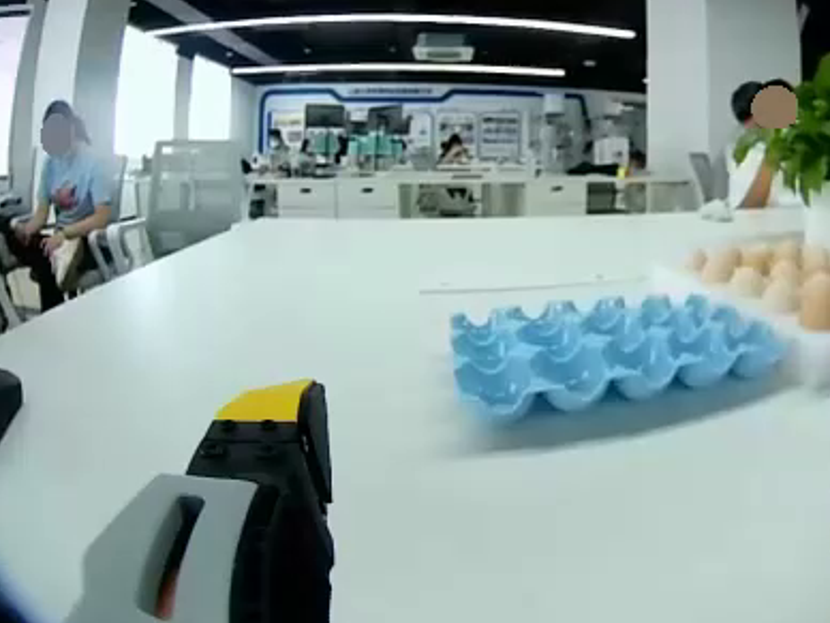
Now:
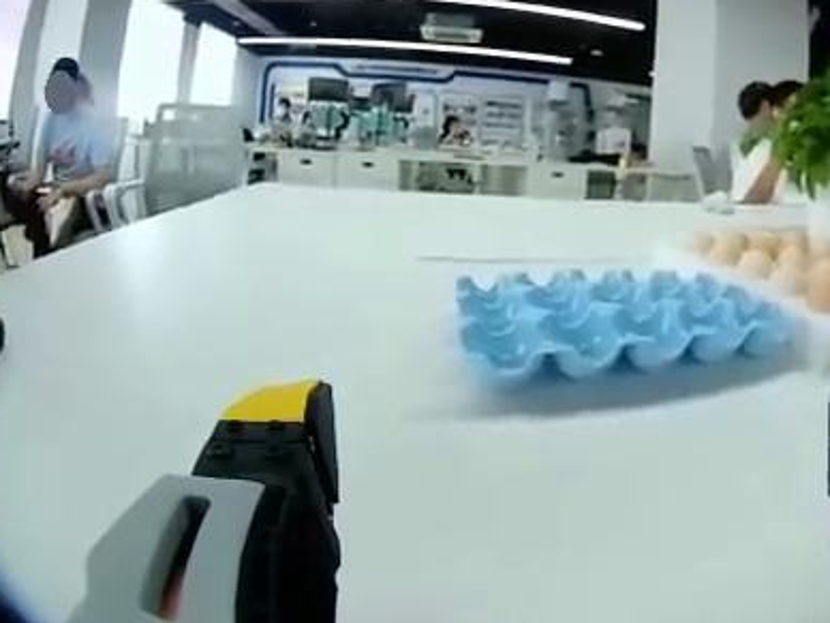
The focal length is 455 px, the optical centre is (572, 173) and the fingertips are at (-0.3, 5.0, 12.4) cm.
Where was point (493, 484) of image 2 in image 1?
[489, 518]
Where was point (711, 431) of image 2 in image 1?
[700, 457]
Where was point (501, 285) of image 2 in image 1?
[494, 321]
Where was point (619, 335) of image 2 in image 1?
[607, 367]
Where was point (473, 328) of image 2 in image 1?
[467, 368]
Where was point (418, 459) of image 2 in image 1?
[418, 496]
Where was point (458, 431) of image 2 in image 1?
[457, 466]
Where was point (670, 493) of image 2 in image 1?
[658, 521]
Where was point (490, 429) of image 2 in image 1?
[489, 462]
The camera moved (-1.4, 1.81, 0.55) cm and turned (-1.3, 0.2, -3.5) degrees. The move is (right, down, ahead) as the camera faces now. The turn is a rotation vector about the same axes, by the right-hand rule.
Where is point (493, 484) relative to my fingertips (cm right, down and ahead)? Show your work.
In image 1: (489, 518)
Lens distortion: too large to triangulate
Estimated depth ≈ 16.1 cm
Right of the camera ≈ -3.5 cm
Down from the camera ≈ 13.5 cm
Offset = (right, down, depth) - fingertips = (-3.5, 13.5, 16.1) - (-0.3, 5.0, 12.4) = (-3.2, 8.5, 3.7) cm
If I closed now, would that point be between the fingertips? no
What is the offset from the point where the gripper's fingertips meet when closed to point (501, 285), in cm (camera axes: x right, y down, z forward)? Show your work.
In image 1: (494, 321)
Lens distortion: too large to triangulate
Estimated depth ≈ 33.2 cm
Right of the camera ≈ -5.3 cm
Down from the camera ≈ 8.5 cm
Offset = (right, down, depth) - fingertips = (-5.3, 8.5, 33.2) - (-0.3, 5.0, 12.4) = (-5.0, 3.5, 20.8) cm
If I closed now, would that point be between the fingertips? no
